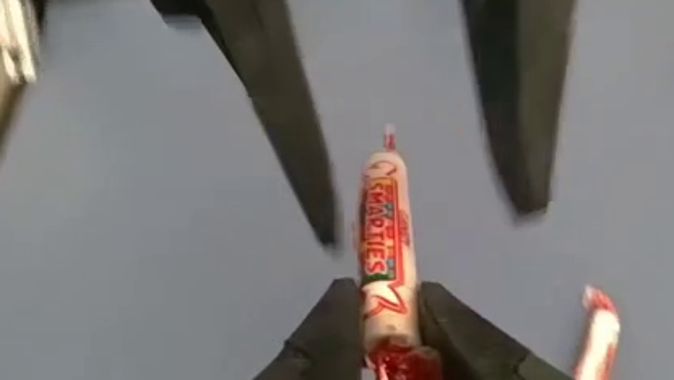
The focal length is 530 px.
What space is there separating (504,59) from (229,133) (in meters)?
0.262

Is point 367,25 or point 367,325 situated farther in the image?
point 367,25

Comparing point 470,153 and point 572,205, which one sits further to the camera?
point 470,153

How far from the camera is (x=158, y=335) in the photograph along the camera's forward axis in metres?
0.265

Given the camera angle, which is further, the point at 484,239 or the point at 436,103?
the point at 436,103

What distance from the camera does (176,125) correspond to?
0.351m

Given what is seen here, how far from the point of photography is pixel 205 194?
0.317m

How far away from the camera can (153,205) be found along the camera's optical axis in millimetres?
314

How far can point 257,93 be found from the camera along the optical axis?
0.099 m

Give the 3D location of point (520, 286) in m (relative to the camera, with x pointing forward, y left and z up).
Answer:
(0.271, -0.096, -0.050)

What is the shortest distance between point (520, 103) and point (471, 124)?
24.6cm

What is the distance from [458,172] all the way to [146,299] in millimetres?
190

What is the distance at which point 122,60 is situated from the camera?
393mm

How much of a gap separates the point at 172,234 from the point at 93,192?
6.3 cm

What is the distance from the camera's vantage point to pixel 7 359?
0.262 metres

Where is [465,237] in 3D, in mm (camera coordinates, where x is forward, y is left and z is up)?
(289, -71, -27)

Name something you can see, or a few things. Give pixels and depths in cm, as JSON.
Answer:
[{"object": "pink-white candy stick", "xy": [377, 233], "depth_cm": 10.9}, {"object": "twisted red wrapper", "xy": [388, 353], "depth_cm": 8.6}]

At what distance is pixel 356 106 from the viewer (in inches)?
13.90
